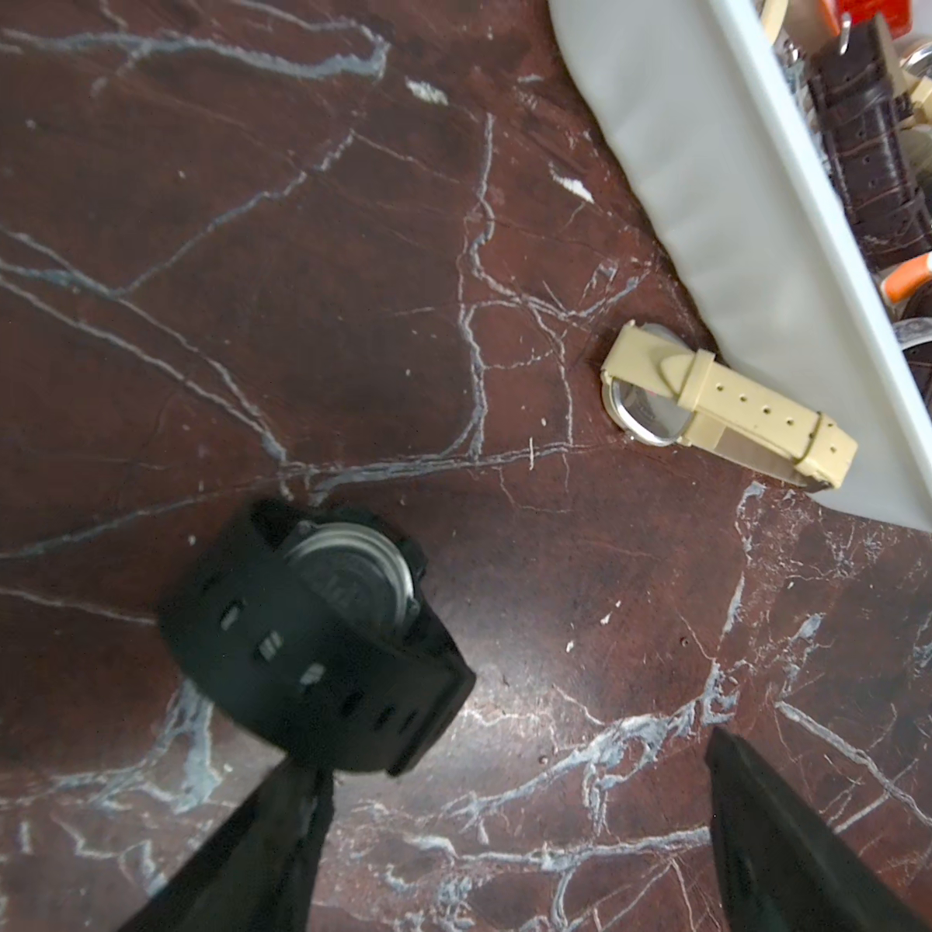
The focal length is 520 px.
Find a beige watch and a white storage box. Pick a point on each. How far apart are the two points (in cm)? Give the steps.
Beige watch: at (672, 396), depth ~ 15.5 cm
White storage box: at (672, 66), depth ~ 12.4 cm
Offset in the image plane ~ 7.1 cm
Depth offset = 15.5 - 12.4 = 3.1 cm
Distance = sqrt(offset in the image plane**2 + depth offset**2) = sqrt(7.1**2 + 3.1**2) = 7.7 cm
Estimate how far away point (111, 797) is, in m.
0.12
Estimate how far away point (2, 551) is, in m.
0.11
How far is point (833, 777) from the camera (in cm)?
22.8
